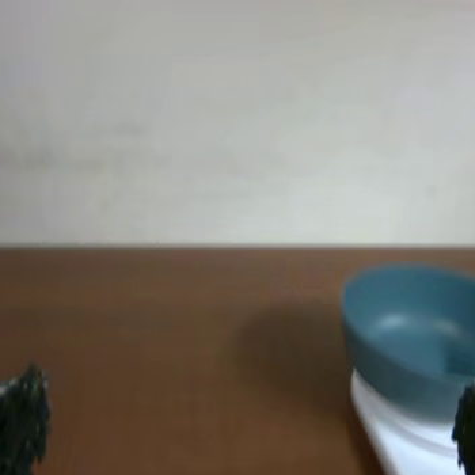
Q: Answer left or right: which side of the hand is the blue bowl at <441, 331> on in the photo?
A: Right
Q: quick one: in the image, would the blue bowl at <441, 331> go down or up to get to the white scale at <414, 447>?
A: Down
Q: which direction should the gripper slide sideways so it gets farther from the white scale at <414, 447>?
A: Left
